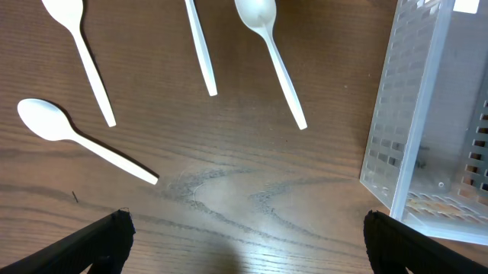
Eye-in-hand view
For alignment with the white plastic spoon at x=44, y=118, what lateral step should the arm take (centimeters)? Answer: 21.6 cm to the left
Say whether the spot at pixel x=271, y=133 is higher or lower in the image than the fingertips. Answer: higher
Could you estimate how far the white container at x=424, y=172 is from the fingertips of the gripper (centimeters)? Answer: 26.2 cm
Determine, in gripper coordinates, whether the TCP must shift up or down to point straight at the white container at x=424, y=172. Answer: down
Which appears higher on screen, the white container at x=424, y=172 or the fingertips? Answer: the white container at x=424, y=172
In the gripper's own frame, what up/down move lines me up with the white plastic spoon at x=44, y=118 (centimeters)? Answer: 2.5 cm down
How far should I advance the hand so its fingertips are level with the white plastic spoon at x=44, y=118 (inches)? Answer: 6.9 in
